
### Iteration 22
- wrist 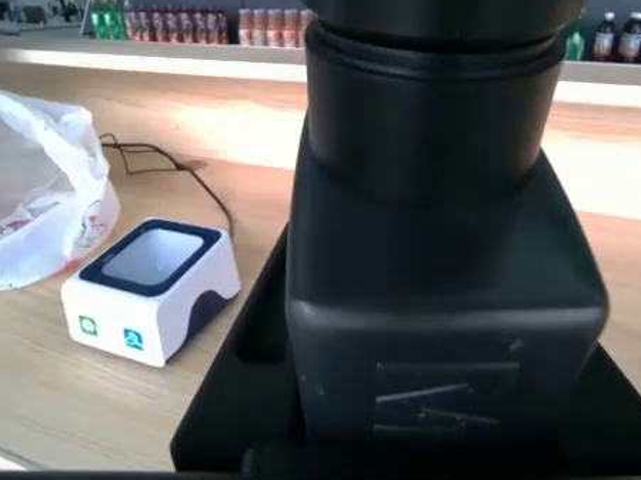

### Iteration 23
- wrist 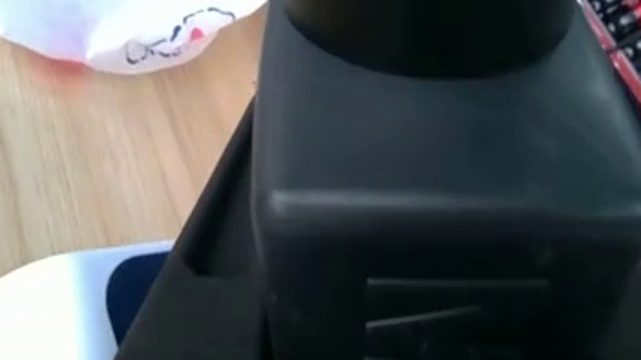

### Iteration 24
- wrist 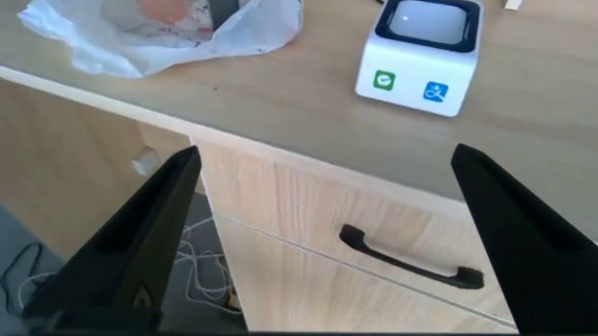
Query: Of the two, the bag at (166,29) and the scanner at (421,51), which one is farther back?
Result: The bag is deeper.
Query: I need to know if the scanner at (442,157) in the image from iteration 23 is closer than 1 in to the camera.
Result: no
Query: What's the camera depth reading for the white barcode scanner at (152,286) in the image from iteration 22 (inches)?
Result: 14.5 in, roughly.
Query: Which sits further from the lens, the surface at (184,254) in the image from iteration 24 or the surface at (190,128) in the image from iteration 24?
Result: The surface at (184,254) in the image from iteration 24 sits farther back.
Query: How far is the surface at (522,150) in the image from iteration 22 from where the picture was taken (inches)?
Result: 2.4 in, roughly.
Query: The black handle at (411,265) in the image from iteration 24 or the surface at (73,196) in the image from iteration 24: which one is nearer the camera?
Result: The nearer one is the black handle at (411,265) in the image from iteration 24.
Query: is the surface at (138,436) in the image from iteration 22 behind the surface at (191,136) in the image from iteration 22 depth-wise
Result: no
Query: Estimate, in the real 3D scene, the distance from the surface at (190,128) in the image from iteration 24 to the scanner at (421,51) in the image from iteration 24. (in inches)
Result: Approximately 8.3 in.
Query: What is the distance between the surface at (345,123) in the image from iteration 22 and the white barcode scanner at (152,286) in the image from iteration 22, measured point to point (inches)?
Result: approx 13.3 in
